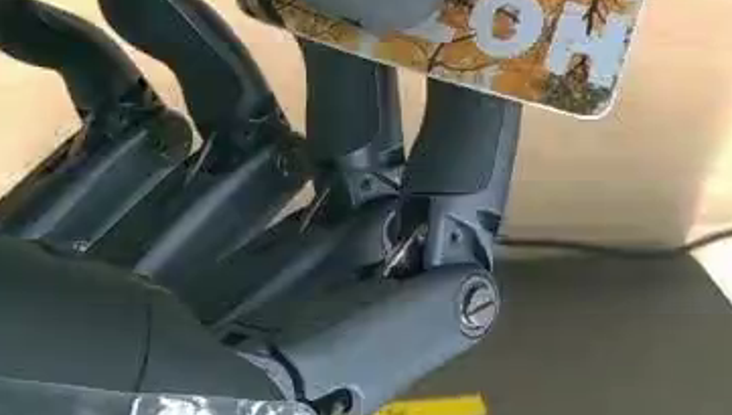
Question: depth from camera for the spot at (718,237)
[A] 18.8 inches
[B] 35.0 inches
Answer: A

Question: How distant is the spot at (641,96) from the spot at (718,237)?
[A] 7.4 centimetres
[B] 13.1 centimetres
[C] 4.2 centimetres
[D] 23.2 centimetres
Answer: B

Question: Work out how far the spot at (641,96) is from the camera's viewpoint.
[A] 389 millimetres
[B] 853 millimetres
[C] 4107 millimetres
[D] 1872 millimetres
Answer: A

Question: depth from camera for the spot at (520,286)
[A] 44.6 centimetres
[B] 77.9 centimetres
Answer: A

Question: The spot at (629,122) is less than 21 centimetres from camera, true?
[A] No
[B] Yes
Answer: A

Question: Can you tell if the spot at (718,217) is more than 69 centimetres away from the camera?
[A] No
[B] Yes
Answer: A

